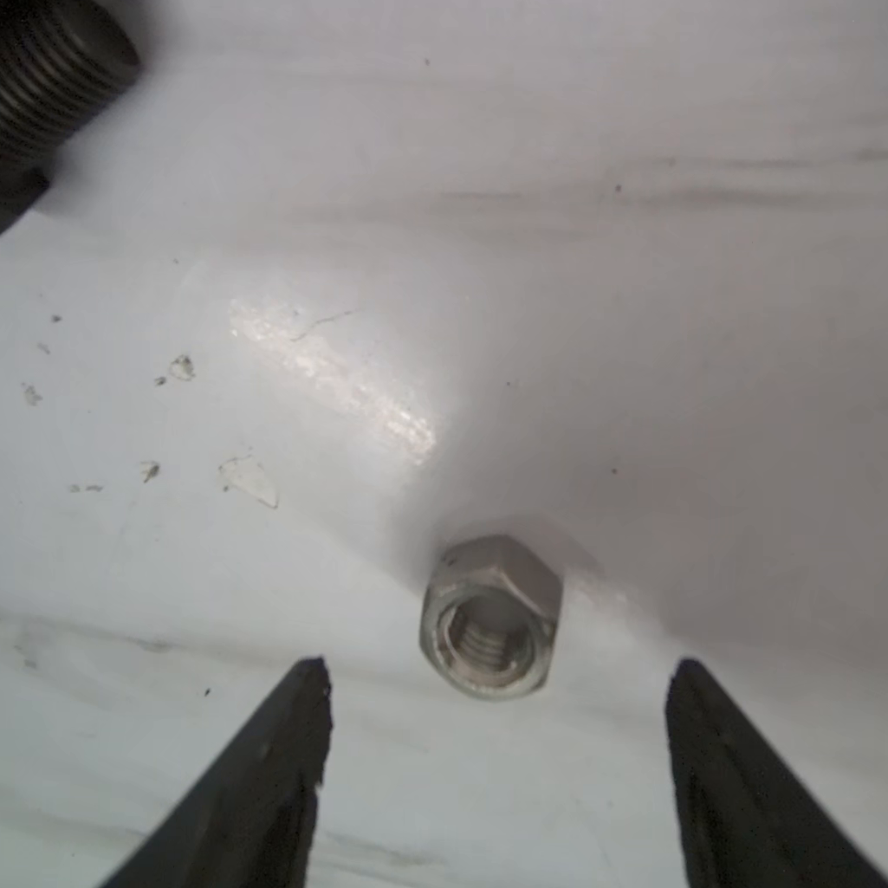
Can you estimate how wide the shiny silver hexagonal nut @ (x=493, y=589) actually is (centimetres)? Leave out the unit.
2.4

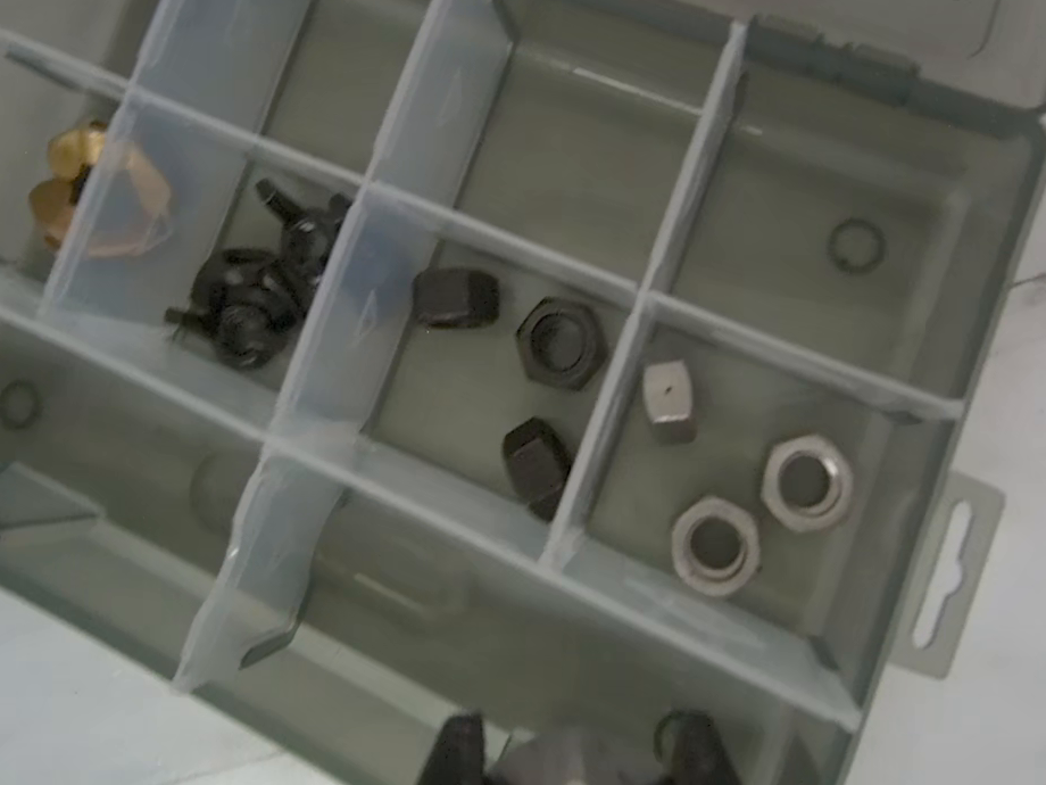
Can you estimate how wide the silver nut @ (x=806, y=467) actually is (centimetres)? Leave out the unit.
2.4

